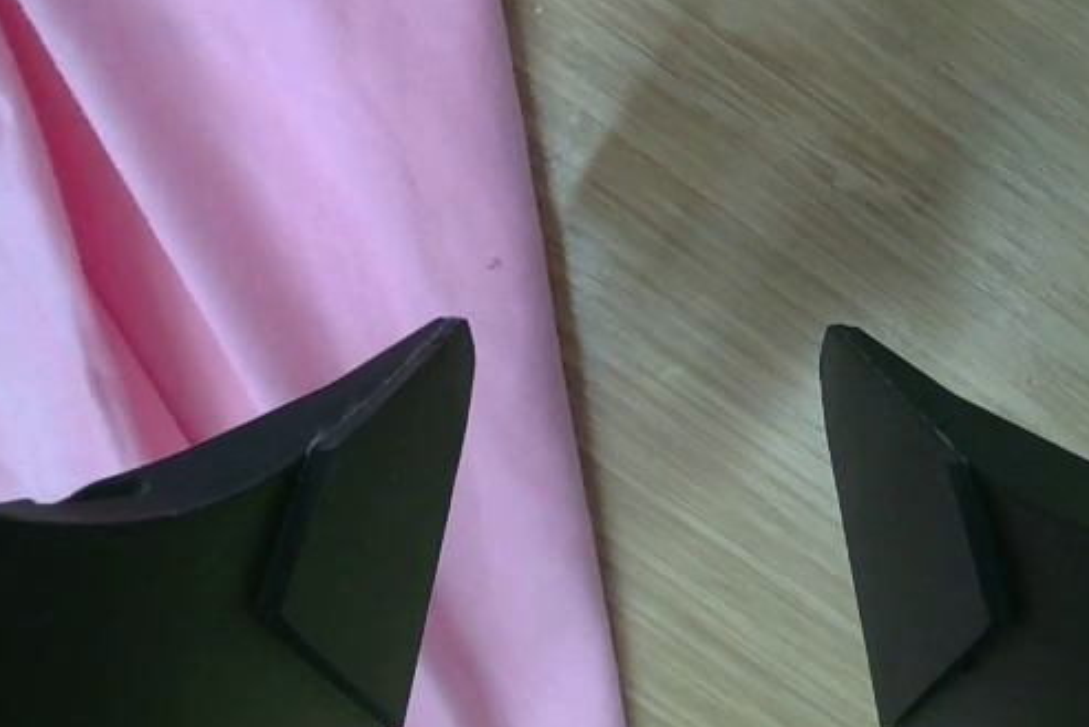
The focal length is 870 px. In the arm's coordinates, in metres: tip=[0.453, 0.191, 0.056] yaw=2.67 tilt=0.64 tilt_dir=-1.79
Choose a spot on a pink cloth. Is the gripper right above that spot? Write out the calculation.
Pink cloth: pixel (239, 149)
Spot straight below the gripper: (677, 277)
Offset right in the image ≈ -0.094 m
Offset up in the image ≈ 0.026 m
Image right, in the arm's axes = (cos(yaw), sin(yaw)) = (cos(2.67), sin(2.67)) = (-0.891, 0.454)
Image up, in the arm's axes = (-sin(yaw), cos(yaw)) = (-0.454, -0.891)
Move = offset right × image right + offset up × image up = -0.094 × (-0.891, 0.454) + 0.026 × (-0.454, -0.891) = (0.072, -0.066) m
Goal = tip + move = (0.453, 0.191) + (0.072, -0.066) = (0.525, 0.125) m
Distance to move = √(0.072² + (-0.066)²) = 0.098 m
Lined up (within 0.02 m)? 0.098 ≥ 0.02, so no
